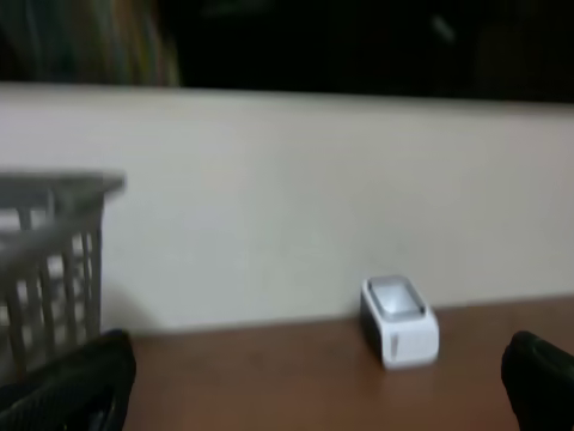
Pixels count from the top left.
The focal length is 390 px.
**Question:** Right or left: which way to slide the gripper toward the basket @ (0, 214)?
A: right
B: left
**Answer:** B

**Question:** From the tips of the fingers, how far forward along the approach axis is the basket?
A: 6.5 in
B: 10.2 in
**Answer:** B

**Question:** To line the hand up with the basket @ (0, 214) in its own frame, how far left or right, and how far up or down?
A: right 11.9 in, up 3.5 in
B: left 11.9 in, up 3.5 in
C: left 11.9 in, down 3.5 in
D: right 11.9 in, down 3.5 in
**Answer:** C

